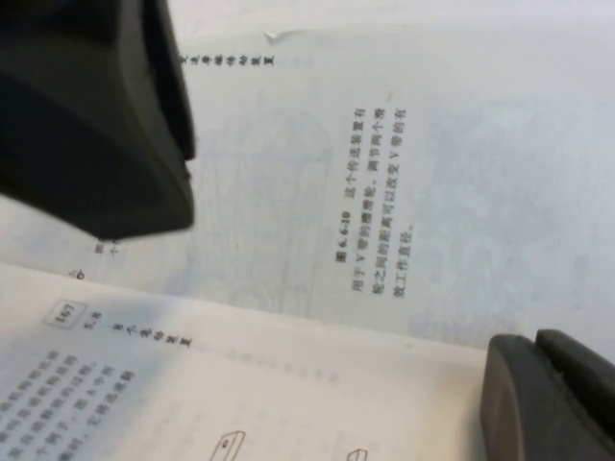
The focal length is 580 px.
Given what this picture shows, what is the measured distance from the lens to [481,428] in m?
0.12

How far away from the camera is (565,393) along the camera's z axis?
0.291 ft

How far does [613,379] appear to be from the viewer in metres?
0.09

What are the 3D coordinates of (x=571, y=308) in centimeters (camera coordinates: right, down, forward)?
(6.0, 1.6, 13.1)

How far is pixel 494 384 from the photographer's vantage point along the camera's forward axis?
108 millimetres

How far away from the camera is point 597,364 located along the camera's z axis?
0.10 metres

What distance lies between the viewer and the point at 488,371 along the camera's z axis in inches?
4.43

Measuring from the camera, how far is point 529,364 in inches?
3.87

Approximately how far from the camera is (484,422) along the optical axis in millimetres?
114

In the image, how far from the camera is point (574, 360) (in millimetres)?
100
